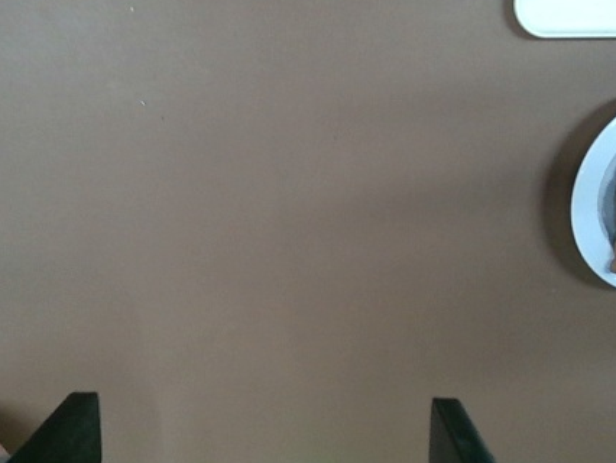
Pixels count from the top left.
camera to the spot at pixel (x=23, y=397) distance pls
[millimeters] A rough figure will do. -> About 620 millimeters
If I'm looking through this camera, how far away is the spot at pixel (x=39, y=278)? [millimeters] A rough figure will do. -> About 581 millimeters
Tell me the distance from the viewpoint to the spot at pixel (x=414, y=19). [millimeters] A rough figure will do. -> About 530 millimeters
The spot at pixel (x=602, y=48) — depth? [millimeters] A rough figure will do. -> About 551 millimeters
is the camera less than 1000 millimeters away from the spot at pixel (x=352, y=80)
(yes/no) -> Yes
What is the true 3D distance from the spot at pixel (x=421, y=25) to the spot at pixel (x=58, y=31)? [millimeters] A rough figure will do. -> About 342 millimeters
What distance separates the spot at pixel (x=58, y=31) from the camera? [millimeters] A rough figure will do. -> About 511 millimeters
